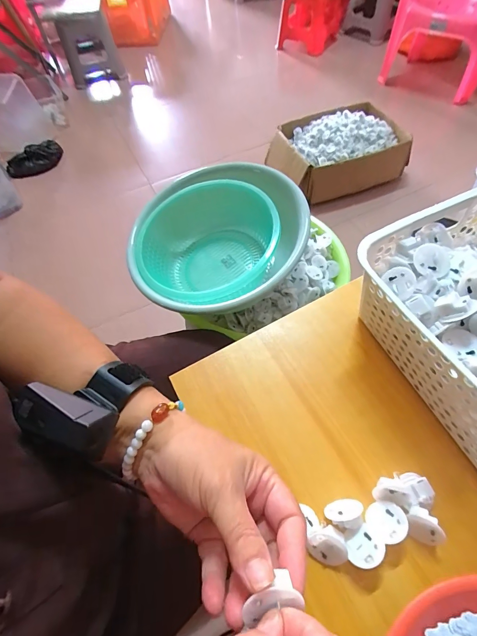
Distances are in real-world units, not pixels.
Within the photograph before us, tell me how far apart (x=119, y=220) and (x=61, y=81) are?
32.17 inches

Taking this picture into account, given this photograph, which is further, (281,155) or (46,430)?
(281,155)

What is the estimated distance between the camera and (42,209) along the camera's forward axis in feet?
4.608

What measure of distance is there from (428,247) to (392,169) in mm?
1257

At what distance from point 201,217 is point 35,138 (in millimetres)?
1316

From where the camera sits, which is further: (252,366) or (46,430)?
(252,366)

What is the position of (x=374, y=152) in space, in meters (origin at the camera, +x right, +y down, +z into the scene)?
(0.527, -0.641, 1.275)

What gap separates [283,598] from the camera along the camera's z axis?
17.2cm

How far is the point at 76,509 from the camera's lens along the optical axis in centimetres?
22.8

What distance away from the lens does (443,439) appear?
32.4 centimetres

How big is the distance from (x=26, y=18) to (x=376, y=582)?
2154 mm

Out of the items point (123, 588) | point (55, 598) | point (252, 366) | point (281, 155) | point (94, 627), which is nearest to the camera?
point (55, 598)

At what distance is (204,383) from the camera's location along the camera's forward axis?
37.4 cm

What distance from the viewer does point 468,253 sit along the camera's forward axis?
32.7cm

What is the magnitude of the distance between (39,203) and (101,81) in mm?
792

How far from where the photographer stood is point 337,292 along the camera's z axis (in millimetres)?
423

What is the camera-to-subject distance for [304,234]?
1.621ft

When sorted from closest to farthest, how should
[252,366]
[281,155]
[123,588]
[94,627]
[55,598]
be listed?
[55,598], [94,627], [123,588], [252,366], [281,155]

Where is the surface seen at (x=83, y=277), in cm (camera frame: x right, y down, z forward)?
(-72.3, -19.0, 153.5)

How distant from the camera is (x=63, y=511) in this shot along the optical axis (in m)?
0.215

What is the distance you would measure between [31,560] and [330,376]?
0.970ft

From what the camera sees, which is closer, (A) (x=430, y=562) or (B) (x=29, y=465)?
(B) (x=29, y=465)

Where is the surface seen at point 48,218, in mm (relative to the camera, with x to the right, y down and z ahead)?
(-825, -433, 1431)
